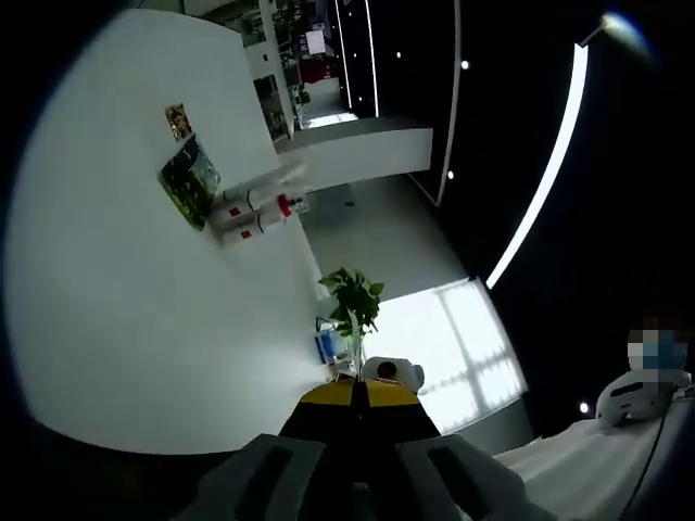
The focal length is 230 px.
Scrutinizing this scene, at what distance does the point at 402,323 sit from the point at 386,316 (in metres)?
0.213

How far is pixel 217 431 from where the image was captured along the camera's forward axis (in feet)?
0.589

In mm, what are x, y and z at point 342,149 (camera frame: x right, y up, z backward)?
(-187, 1518, -2488)

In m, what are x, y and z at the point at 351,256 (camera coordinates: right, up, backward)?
(-0.089, 0.234, -3.029)

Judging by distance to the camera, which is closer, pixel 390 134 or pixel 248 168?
pixel 248 168

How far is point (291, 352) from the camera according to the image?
1.856 ft

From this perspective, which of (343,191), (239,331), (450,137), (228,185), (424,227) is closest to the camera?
(239,331)

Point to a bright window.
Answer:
[456,337]

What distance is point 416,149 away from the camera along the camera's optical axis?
8.671 feet

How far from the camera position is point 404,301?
2741mm

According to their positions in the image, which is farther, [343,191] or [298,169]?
[343,191]

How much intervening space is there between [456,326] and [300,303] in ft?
7.318

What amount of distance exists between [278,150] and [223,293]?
2705 millimetres

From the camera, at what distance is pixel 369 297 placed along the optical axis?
1221 mm

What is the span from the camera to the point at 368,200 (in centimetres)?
354.0

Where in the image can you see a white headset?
[641,393]

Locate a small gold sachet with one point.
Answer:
(178,118)

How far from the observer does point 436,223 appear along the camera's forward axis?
3.264 m

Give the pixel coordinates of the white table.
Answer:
(130, 315)

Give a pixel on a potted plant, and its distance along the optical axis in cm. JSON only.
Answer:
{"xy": [350, 295], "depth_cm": 116.1}

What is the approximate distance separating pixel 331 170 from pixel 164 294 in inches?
113.02

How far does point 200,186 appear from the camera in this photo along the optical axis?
27.6 centimetres

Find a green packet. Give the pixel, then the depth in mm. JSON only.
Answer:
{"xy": [190, 180], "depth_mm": 247}
